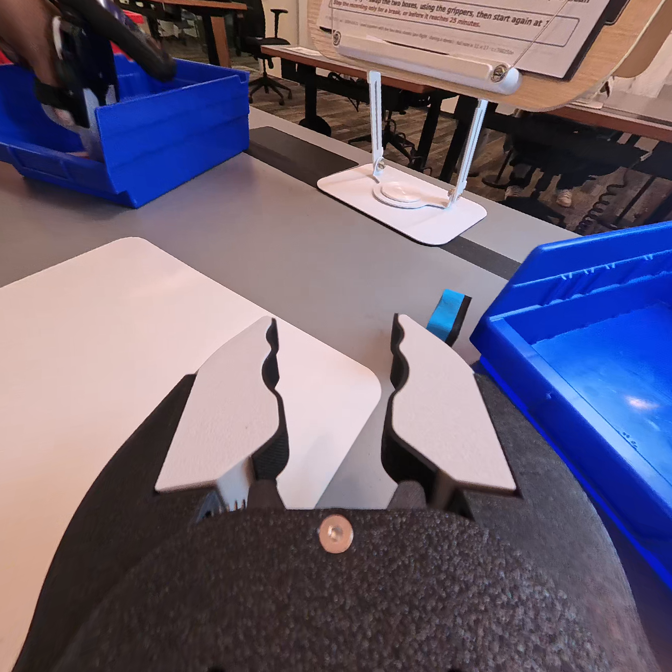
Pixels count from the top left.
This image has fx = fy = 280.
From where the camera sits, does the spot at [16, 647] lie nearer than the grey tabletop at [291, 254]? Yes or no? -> yes
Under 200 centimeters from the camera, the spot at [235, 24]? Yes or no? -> no
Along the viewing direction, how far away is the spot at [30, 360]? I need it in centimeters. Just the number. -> 20.3
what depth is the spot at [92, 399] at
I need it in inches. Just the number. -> 7.5
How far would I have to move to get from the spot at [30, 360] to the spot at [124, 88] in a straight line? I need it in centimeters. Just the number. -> 51.5
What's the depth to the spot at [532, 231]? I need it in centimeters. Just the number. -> 40.2
